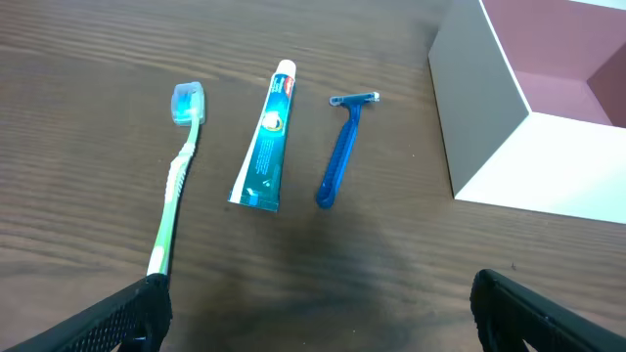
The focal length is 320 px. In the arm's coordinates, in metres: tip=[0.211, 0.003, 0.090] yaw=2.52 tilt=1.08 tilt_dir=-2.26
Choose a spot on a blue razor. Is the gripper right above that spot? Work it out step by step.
Blue razor: pixel (350, 102)
Where the gripper would land: (288, 341)
Error right in the picture ≈ 0.044 m
Error up in the picture ≈ 0.194 m
Picture right, in the arm's axes = (cos(yaw), sin(yaw)) = (cos(2.52), sin(2.52)) = (-0.813, 0.582)
Picture up, in the arm's axes = (-sin(yaw), cos(yaw)) = (-0.582, -0.813)
Move = error right * picture right + error up * picture up = 0.044 * (-0.813, 0.582) + 0.194 * (-0.582, -0.813) = (-0.149, -0.132) m
New position = tip + move = (0.211, 0.003) + (-0.149, -0.132) = (0.062, -0.129) m
Length of the move = sqrt((-0.149)^2 + (-0.132)^2) = 0.199 m
Lined up (within 0.02 m)? 0.199 >= 0.02, so no
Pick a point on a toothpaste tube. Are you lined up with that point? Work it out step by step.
Toothpaste tube: pixel (255, 192)
Where the gripper would land: (288, 341)
Error right in the picture ≈ -0.028 m
Error up in the picture ≈ 0.091 m
Picture right, in the arm's axes = (cos(yaw), sin(yaw)) = (cos(2.52), sin(2.52)) = (-0.813, 0.582)
Picture up, in the arm's axes = (-sin(yaw), cos(yaw)) = (-0.582, -0.813)
Move = error right * picture right + error up * picture up = -0.028 * (-0.813, 0.582) + 0.091 * (-0.582, -0.813) = (-0.030, -0.090) m
New position = tip + move = (0.211, 0.003) + (-0.030, -0.090) = (0.181, -0.087) m
Length of the move = sqrt((-0.030)^2 + (-0.090)^2) = 0.095 m
Lined up (within 0.02 m)? 0.095 >= 0.02, so no
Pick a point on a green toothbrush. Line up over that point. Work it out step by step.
Green toothbrush: pixel (188, 97)
Where the gripper would land: (288, 341)
Error right in the picture ≈ -0.092 m
Error up in the picture ≈ 0.173 m
Picture right, in the arm's axes = (cos(yaw), sin(yaw)) = (cos(2.52), sin(2.52)) = (-0.813, 0.582)
Picture up, in the arm's axes = (-sin(yaw), cos(yaw)) = (-0.582, -0.813)
Move = error right * picture right + error up * picture up = -0.092 * (-0.813, 0.582) + 0.173 * (-0.582, -0.813) = (-0.026, -0.194) m
New position = tip + move = (0.211, 0.003) + (-0.026, -0.194) = (0.185, -0.191) m
Length of the move = sqrt((-0.026)^2 + (-0.194)^2) = 0.196 m
Lined up already (within 0.02 m)? 0.196 >= 0.02, so no
